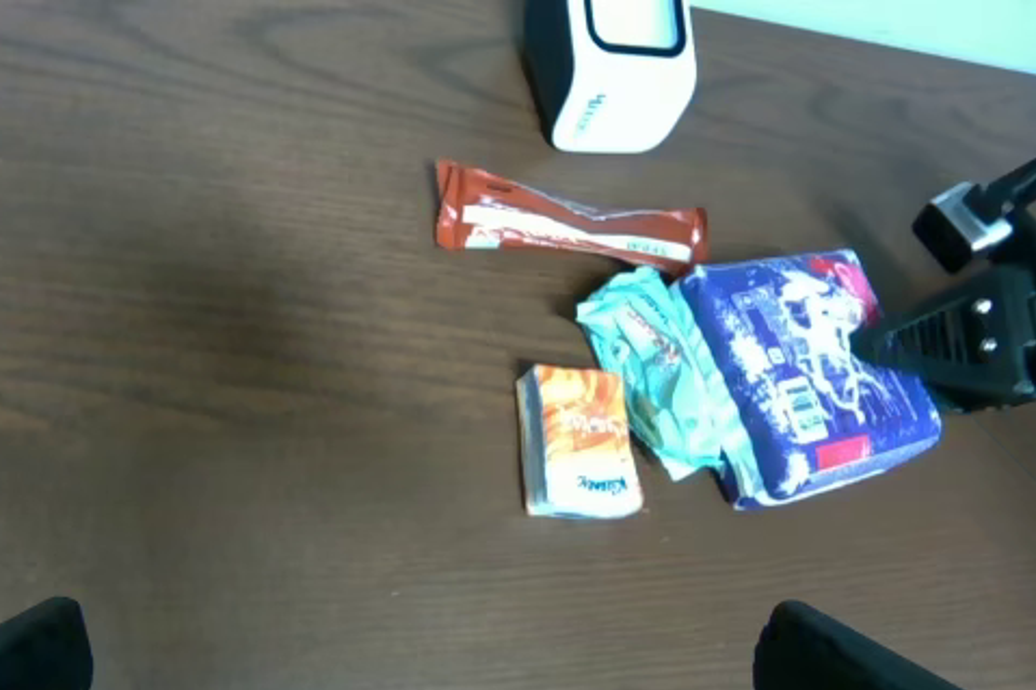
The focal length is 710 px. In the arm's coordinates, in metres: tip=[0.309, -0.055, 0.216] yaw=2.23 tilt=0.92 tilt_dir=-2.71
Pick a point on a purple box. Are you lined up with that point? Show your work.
Purple box: pixel (838, 414)
Spot straight below the gripper: (260, 687)
Gap right in the picture ≈ 0.270 m
Gap up in the picture ≈ 0.131 m
Picture right, in the arm's axes = (cos(yaw), sin(yaw)) = (cos(2.23), sin(2.23)) = (-0.612, 0.790)
Picture up, in the arm's axes = (-sin(yaw), cos(yaw)) = (-0.790, -0.612)
Move = gap right × picture right + gap up × picture up = 0.270 × (-0.612, 0.790) + 0.131 × (-0.790, -0.612) = (-0.269, 0.133) m
New position = tip + move = (0.309, -0.055) + (-0.269, 0.133) = (0.040, 0.078) m
Length of the move = √((-0.269)² + 0.133²) = 0.300 m
Lined up (within 0.02 m)? 0.300 ≥ 0.02, so no
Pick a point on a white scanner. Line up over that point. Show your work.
White scanner: pixel (606, 46)
Spot straight below the gripper: (260, 687)
Gap right in the picture ≈ 0.153 m
Gap up in the picture ≈ 0.342 m
Picture right, in the arm's axes = (cos(yaw), sin(yaw)) = (cos(2.23), sin(2.23)) = (-0.612, 0.790)
Picture up, in the arm's axes = (-sin(yaw), cos(yaw)) = (-0.790, -0.612)
Move = gap right × picture right + gap up × picture up = 0.153 × (-0.612, 0.790) + 0.342 × (-0.790, -0.612) = (-0.364, -0.088) m
New position = tip + move = (0.309, -0.055) + (-0.364, -0.088) = (-0.055, -0.143) m
Length of the move = √((-0.364)² + (-0.088)²) = 0.374 m
Lined up already (within 0.02 m)? 0.374 ≥ 0.02, so no
